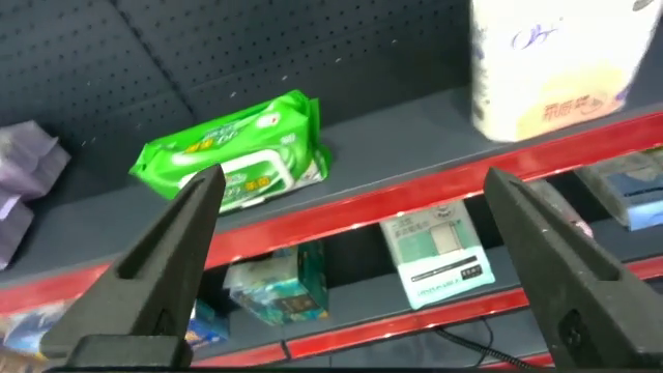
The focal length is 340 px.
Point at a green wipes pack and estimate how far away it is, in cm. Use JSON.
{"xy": [261, 140], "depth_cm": 35.2}
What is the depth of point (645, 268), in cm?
65.4
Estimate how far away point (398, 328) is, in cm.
68.8
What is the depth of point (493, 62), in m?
0.329
